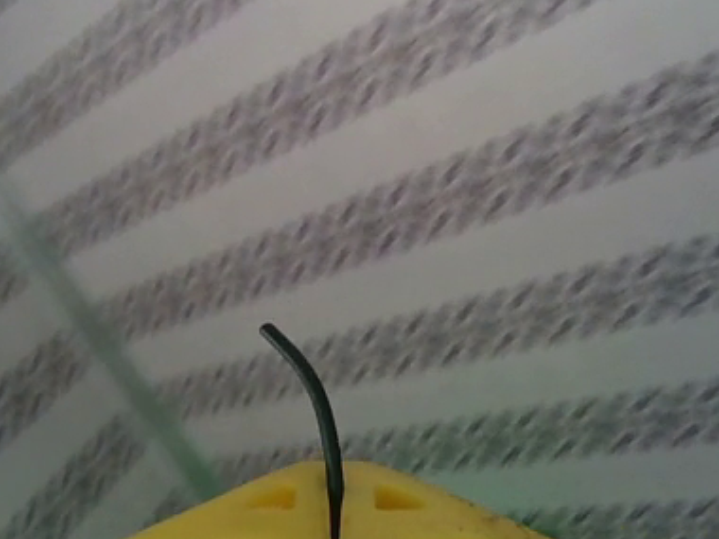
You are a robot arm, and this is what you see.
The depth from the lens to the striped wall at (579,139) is twenty-three inches.
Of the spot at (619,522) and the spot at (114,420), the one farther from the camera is the spot at (114,420).
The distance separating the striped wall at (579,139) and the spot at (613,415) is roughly eleven inches.
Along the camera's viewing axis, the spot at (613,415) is twenty-eight inches out.
